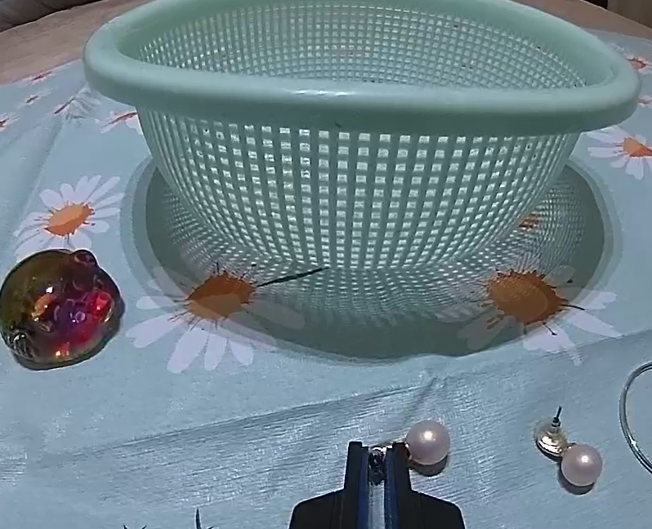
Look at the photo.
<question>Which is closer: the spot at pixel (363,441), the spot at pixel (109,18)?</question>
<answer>the spot at pixel (363,441)</answer>
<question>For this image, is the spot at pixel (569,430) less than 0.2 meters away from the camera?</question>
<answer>yes</answer>
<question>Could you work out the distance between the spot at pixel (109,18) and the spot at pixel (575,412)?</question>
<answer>0.84 meters</answer>
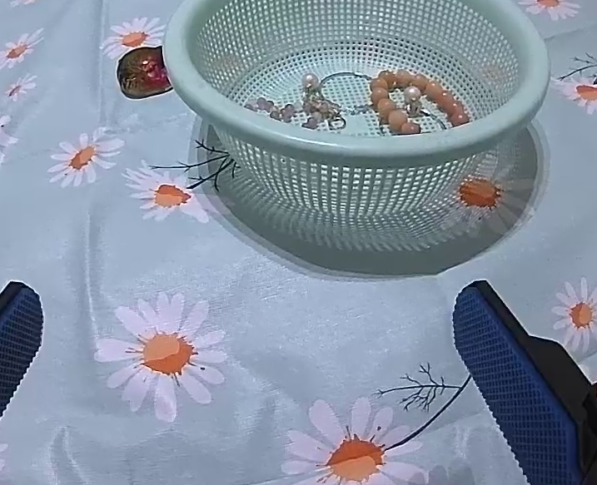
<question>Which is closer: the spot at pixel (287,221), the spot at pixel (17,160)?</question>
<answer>the spot at pixel (287,221)</answer>
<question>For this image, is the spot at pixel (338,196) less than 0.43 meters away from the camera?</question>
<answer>yes</answer>
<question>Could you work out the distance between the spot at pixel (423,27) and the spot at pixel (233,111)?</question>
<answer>0.19 meters</answer>
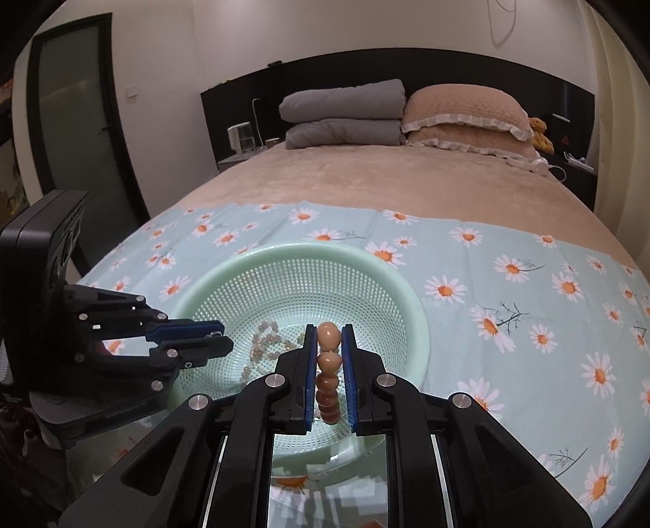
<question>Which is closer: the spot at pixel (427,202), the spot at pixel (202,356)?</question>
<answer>the spot at pixel (202,356)</answer>
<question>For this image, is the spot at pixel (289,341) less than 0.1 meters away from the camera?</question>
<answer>no</answer>
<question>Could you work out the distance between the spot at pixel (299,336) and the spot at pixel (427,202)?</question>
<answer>0.39 meters</answer>
